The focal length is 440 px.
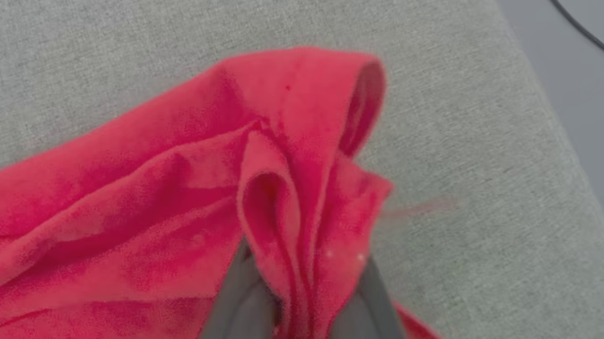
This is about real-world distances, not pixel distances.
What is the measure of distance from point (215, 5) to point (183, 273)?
121mm

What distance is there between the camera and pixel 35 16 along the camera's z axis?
19.7 centimetres

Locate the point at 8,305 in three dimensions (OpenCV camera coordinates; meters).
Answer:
(-0.104, 0.048, 0.161)

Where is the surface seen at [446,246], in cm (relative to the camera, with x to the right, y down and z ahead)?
(5.7, 2.9, 18.1)

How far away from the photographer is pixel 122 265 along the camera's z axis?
159mm

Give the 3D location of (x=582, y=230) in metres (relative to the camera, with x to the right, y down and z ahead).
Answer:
(0.112, 0.024, 0.183)

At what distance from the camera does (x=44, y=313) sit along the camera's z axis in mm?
165

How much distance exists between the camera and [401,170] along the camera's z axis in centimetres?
18.6

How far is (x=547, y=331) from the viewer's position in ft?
0.577

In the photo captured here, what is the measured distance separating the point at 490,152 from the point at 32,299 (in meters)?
0.184

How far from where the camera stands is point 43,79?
19.0cm

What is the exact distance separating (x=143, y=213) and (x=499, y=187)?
0.139 meters

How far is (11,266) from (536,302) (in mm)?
193

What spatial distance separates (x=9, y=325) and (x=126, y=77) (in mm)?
104

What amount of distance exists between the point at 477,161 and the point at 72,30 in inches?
7.42

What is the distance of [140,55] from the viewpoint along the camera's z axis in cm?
19.4

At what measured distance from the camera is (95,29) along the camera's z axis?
196mm

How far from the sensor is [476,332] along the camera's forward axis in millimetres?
175
